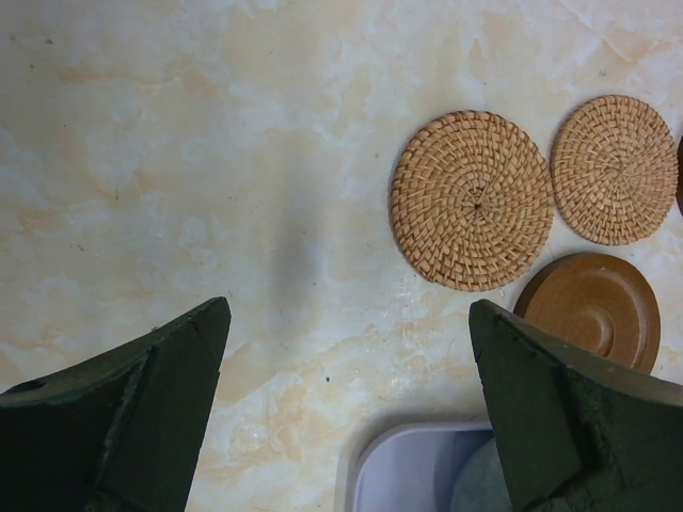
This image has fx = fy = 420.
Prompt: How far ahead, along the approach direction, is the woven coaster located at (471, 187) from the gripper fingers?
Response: That'd be 10.9 centimetres.

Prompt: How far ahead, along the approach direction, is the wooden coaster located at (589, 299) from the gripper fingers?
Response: That'd be 7.1 centimetres.

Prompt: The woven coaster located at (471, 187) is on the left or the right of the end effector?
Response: Right!

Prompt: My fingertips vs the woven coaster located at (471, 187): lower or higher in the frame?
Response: In the frame, the fingertips appear lower than the woven coaster located at (471, 187).

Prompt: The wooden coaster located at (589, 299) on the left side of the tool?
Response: no

